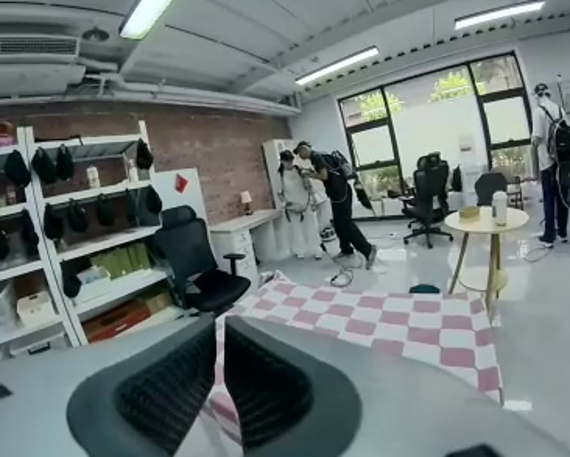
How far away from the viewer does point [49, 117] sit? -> about 1.55 m
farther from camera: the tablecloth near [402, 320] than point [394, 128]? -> no
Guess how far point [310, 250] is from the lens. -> about 4.06 m
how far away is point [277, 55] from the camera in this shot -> about 3.08 m
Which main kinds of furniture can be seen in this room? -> Shelves, office chairs, a desk, a round table
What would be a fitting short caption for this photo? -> Gripper's view of a busy workspace
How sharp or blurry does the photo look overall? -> Somewhat soft and blurry
